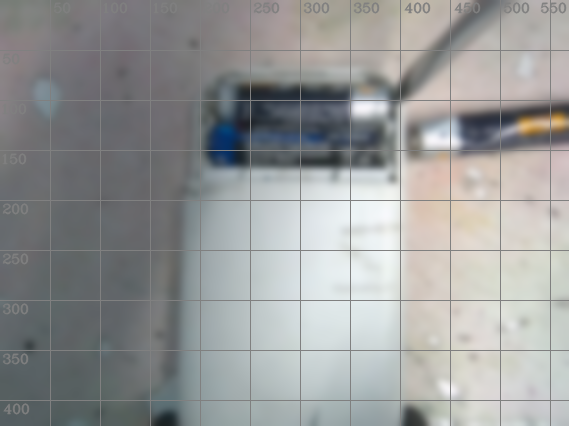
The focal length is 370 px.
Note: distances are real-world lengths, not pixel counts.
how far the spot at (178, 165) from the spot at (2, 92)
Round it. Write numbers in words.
Six centimetres
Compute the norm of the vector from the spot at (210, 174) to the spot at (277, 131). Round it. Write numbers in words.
Two centimetres
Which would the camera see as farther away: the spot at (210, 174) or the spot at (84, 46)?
The spot at (84, 46)
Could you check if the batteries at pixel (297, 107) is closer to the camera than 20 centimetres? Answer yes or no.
Yes
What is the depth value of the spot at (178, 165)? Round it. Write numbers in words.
Eleven centimetres
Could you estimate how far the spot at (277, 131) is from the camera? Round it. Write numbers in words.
Nine centimetres
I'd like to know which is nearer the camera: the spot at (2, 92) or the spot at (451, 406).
The spot at (451, 406)
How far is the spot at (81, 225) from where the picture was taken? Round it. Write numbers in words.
Eleven centimetres
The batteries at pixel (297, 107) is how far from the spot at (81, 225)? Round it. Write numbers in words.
Seven centimetres
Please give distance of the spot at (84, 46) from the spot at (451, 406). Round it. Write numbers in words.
Fourteen centimetres
